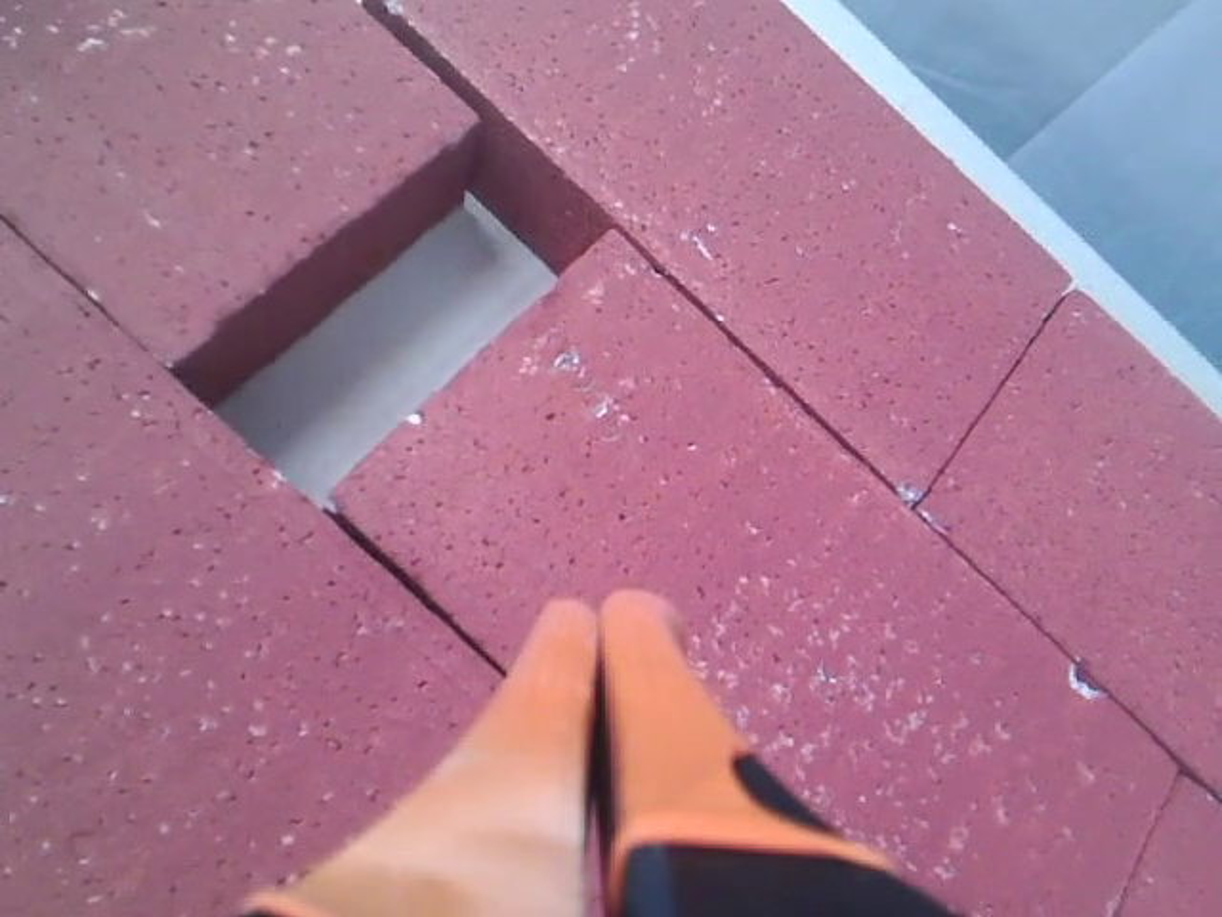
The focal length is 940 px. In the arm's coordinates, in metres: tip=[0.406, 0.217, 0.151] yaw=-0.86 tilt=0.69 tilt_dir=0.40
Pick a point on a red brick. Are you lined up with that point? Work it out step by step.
Red brick: pixel (1083, 488)
Spot straight below the gripper: (474, 687)
Offset right in the picture ≈ 0.196 m
Offset up in the picture ≈ 0.067 m
Picture right, in the arm's axes = (cos(yaw), sin(yaw)) = (cos(-0.86), sin(-0.86)) = (0.652, -0.758)
Picture up, in the arm's axes = (-sin(yaw), cos(yaw)) = (0.758, 0.652)
Move = offset right * picture right + offset up * picture up = 0.196 * (0.652, -0.758) + 0.067 * (0.758, 0.652) = (0.179, -0.105) m
Target = tip + move = (0.406, 0.217) + (0.179, -0.105) = (0.585, 0.112) m
Length of the move = sqrt(0.179^2 + (-0.105)^2) = 0.208 m
Lined up (within 0.02 m)? 0.208 >= 0.02, so no
